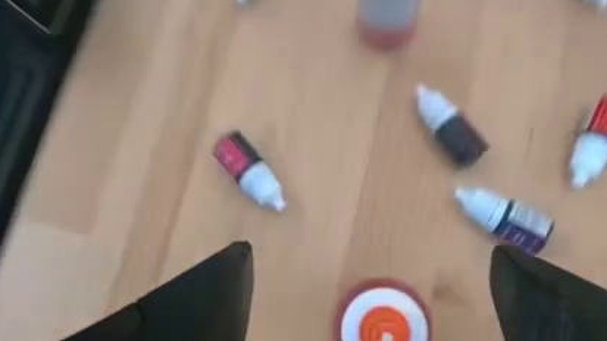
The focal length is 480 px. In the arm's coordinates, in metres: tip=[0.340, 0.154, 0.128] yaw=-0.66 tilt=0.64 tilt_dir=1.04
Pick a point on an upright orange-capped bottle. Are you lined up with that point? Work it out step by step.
Upright orange-capped bottle: pixel (382, 332)
Spot straight below the gripper: (380, 288)
Error right in the image ~ 0.000 m
Error up in the image ~ -0.021 m
Image right, in the arm's axes = (cos(yaw), sin(yaw)) = (cos(-0.66), sin(-0.66)) = (0.790, -0.613)
Image up, in the arm's axes = (-sin(yaw), cos(yaw)) = (0.613, 0.790)
Move = error right * image right + error up * image up = 0.000 * (0.790, -0.613) + (-0.021) * (0.613, 0.790) = (-0.013, -0.017) m
New position = tip + move = (0.340, 0.154) + (-0.013, -0.017) = (0.327, 0.137) m
Length of the move = sqrt((-0.013)**2 + (-0.017)**2) = 0.021 m
Lined up (within 0.02 m)? 0.021 >= 0.02, so no
